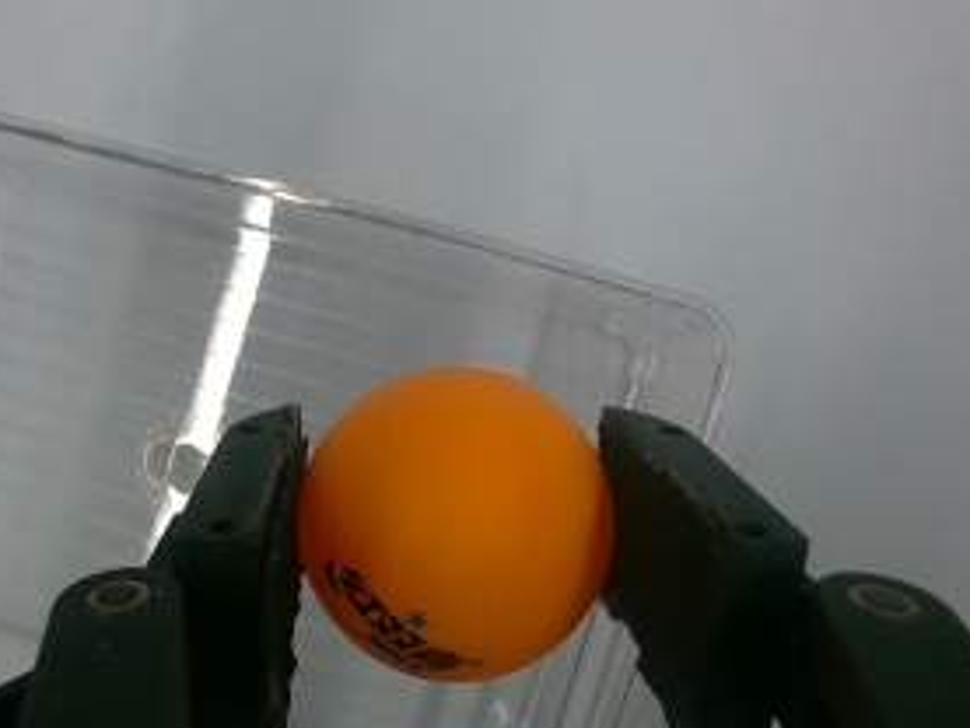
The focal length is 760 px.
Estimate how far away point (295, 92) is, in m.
0.224
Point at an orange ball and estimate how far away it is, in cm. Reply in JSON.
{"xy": [453, 505], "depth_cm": 7.3}
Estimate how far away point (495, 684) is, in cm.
23.4
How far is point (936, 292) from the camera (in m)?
0.202
